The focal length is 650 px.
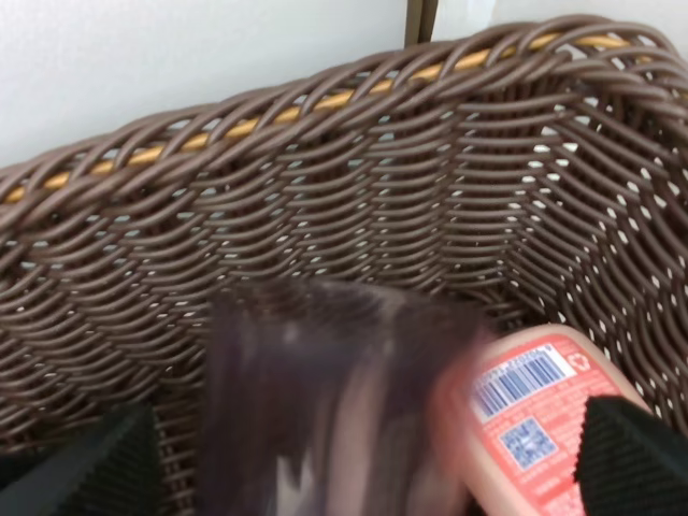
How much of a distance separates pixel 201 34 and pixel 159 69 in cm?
2.2

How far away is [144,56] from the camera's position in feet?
0.832

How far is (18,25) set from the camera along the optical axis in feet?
0.738

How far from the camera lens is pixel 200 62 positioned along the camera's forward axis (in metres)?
0.265

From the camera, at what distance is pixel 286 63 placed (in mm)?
281

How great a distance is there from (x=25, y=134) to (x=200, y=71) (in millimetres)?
74

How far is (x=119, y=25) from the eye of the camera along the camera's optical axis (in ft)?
0.784

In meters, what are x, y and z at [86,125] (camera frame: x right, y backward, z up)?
(-0.105, -0.270, 0.053)

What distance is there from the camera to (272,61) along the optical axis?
10.93 inches

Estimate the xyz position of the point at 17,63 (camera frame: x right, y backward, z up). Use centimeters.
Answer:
(-11.6, -23.7, 6.8)

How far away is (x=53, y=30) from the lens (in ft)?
0.758

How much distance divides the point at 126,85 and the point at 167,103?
0.062ft

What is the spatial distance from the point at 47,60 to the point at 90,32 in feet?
0.064

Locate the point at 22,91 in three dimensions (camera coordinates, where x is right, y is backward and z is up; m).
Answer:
(-0.120, -0.248, 0.061)

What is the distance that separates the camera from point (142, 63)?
0.839 ft

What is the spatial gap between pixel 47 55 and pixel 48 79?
11 millimetres

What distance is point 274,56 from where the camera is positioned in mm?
276
